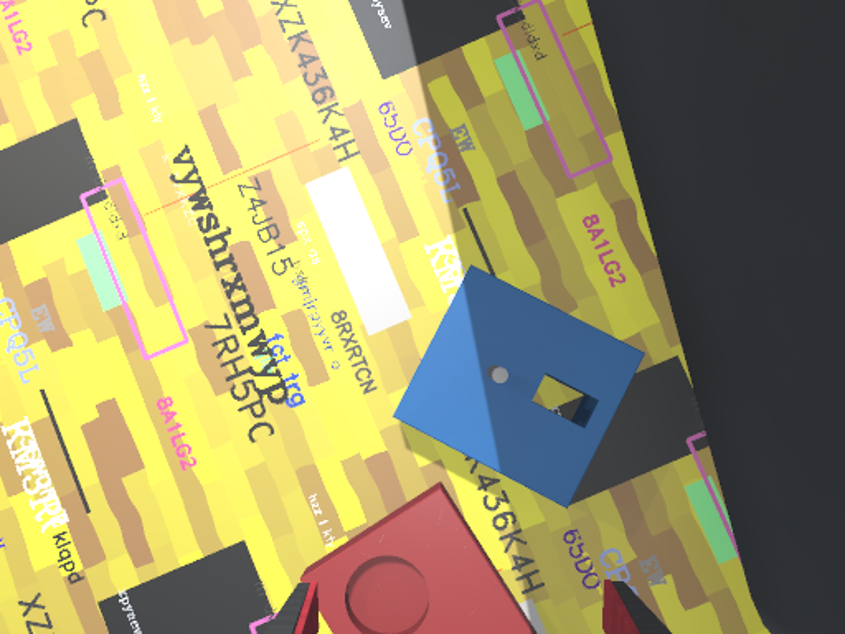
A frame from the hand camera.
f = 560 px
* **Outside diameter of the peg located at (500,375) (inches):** 0.2
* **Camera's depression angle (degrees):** 87
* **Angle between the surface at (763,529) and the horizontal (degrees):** 90
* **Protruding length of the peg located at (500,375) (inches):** 0.8
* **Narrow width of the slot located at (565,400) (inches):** 0.5
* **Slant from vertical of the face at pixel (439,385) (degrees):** 90
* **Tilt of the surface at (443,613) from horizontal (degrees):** 0
